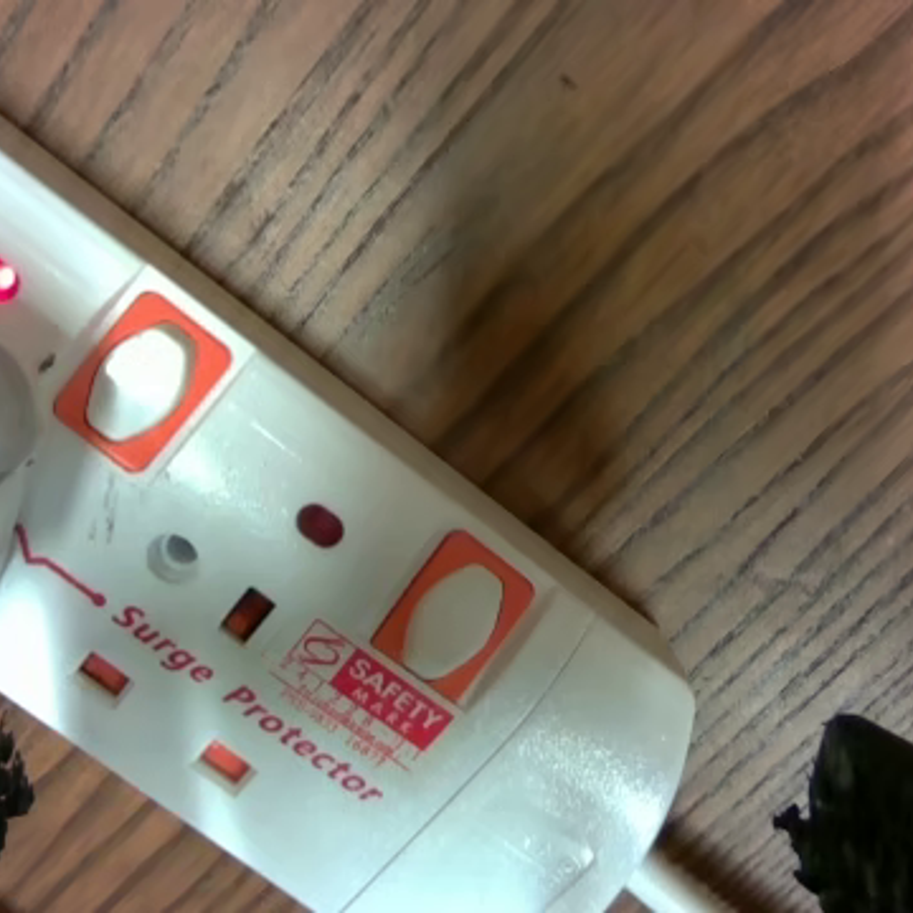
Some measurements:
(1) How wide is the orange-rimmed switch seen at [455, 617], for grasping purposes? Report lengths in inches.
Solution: 0.6 in
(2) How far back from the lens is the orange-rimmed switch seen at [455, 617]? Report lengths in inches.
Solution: 4.6 in
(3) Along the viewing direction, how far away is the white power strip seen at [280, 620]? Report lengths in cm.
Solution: 11.7 cm
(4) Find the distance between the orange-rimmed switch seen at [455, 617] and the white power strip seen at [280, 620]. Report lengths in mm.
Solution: 25 mm
